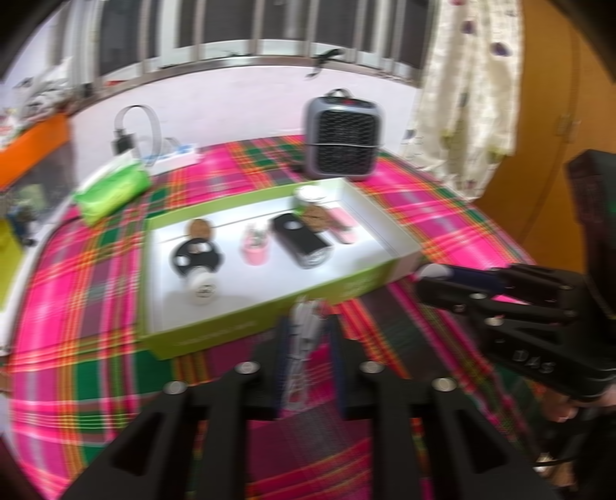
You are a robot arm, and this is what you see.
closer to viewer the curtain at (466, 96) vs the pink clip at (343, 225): The pink clip.
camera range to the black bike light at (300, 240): 214 millimeters.
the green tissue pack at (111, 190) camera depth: 262 millimeters.
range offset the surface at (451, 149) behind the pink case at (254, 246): 427 millimeters.
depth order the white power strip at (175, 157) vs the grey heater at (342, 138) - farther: The white power strip.
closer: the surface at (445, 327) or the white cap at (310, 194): The surface at (445, 327).
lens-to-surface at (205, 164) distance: 397 millimeters.
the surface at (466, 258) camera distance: 251 millimeters.
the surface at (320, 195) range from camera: 255 millimeters.
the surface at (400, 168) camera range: 447 millimeters.
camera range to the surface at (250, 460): 104 millimeters.
